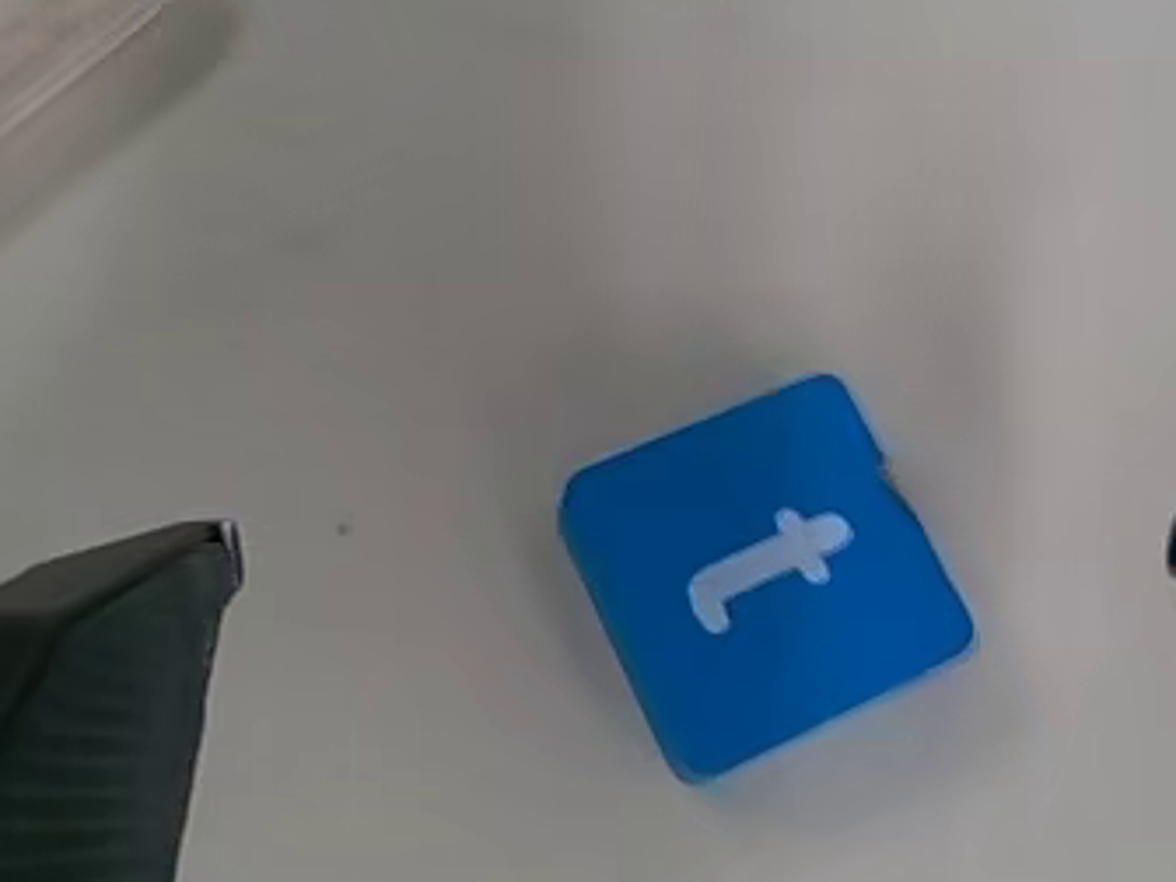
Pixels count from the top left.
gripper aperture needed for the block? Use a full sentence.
A grasp on the block requires a jaw opening of about 3.5 cm.
